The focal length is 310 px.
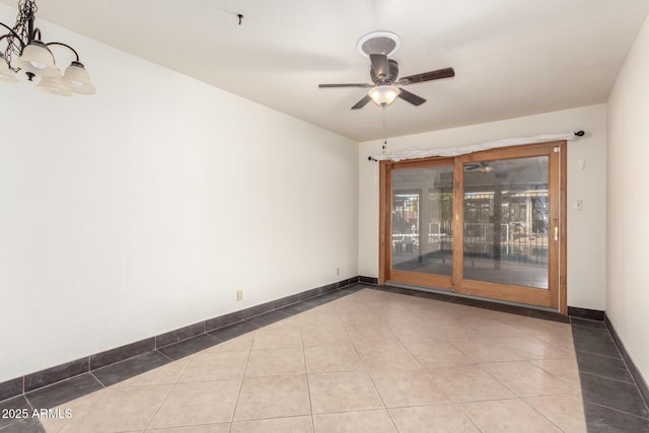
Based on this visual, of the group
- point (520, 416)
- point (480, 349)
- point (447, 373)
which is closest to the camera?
point (520, 416)

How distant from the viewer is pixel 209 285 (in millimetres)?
3348

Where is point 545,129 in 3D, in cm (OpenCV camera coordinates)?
(288, -114, 409)

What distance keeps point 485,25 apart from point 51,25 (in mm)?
3131

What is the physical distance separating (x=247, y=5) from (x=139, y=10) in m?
0.76

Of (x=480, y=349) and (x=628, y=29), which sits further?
(x=480, y=349)

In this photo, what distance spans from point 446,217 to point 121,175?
4.33 m

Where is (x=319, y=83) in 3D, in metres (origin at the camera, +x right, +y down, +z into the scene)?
(-0.05, -1.37, 3.22)

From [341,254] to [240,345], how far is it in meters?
2.68

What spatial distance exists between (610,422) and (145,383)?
10.1ft

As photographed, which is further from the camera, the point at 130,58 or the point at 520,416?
the point at 130,58

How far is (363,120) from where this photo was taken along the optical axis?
443cm

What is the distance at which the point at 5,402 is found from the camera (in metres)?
2.05

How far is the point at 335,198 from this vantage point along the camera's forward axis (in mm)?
5199

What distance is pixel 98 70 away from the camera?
252 cm

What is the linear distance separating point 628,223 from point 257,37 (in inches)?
133

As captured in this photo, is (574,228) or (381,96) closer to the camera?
(381,96)

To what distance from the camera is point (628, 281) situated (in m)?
2.62

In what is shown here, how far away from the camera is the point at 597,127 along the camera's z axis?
3.77 meters

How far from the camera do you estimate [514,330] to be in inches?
134

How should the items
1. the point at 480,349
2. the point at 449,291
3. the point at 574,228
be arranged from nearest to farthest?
1. the point at 480,349
2. the point at 574,228
3. the point at 449,291

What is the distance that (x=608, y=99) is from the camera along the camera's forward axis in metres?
3.53

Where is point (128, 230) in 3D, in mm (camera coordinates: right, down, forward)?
(-1688, 122, 2693)
